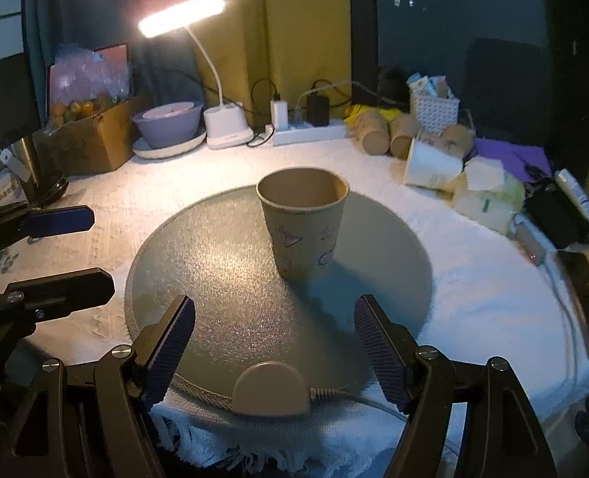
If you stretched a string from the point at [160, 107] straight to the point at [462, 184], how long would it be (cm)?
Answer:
Estimated: 62.8 cm.
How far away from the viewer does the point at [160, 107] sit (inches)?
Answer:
20.7 in from the camera.
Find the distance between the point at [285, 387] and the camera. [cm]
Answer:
Its depth is about 15.7 cm.
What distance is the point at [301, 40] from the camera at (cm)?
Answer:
Approximately 44.8 cm.
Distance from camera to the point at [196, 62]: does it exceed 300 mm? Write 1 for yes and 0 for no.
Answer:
1
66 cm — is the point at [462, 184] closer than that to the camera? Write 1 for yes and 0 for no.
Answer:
1
